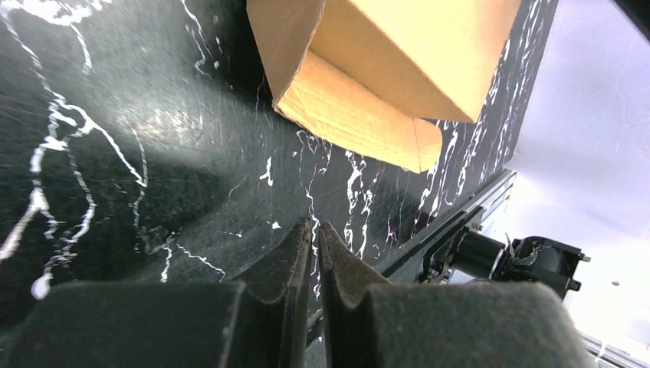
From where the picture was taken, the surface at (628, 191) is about 56.0 centimetres away.
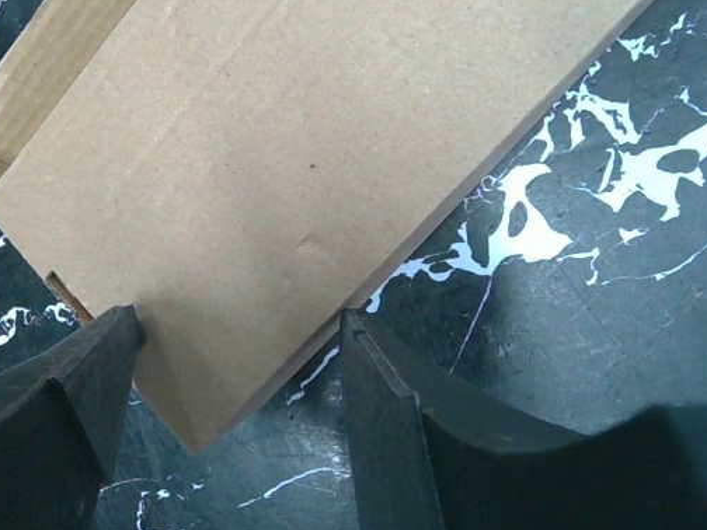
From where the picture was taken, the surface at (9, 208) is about 15.1 centimetres away.
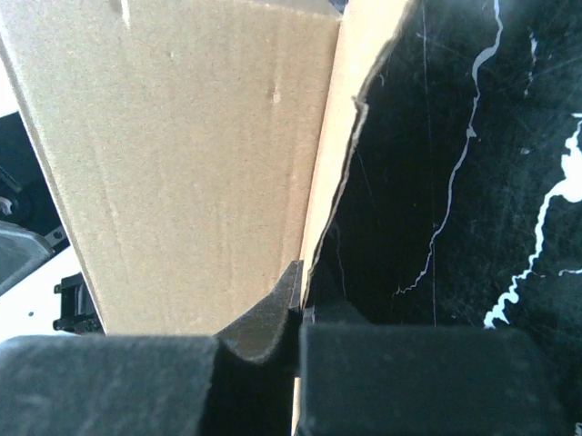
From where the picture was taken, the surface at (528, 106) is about 7.8 centimetres away.
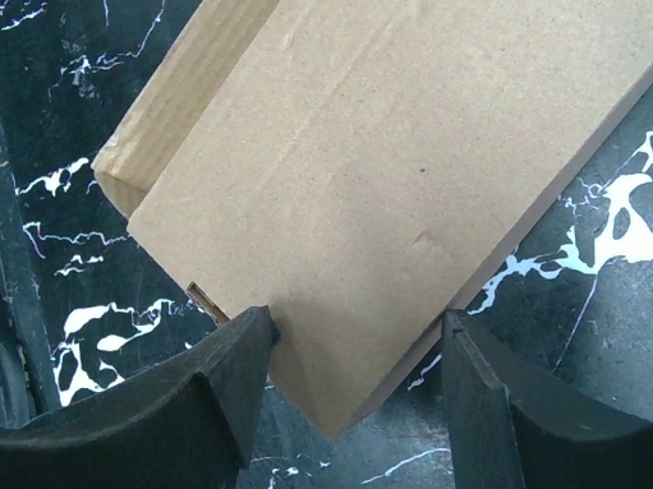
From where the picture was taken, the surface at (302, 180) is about 15.2 centimetres away.
